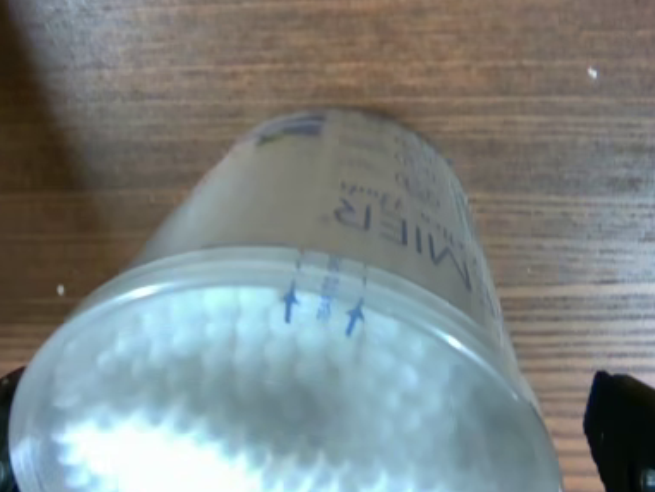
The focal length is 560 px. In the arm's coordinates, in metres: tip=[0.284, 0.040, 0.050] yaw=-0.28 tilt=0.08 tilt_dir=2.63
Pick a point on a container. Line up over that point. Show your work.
Container: at (282, 367)
Where the gripper would land: (352, 227)
Offset right in the image ≈ -0.004 m
Offset up in the image ≈ 0.024 m, ignoring height (the point only appears below the landing spot because of the viewpoint)
Image right, in the arm's axes = (cos(yaw), sin(yaw)) = (cos(-0.28), sin(-0.28)) = (0.961, -0.276)
Image up, in the arm's axes = (-sin(yaw), cos(yaw)) = (0.276, 0.961)
Move = offset right * image right + offset up * image up = -0.004 * (0.961, -0.276) + 0.024 * (0.276, 0.961) = (0.003, 0.024) m
Target = tip + move = (0.284, 0.040) + (0.003, 0.024) = (0.287, 0.064) m
Length of the move = sqrt(0.003^2 + 0.024^2) = 0.024 m
Lined up before moving (within 0.02 m)? 0.024 >= 0.02, so no
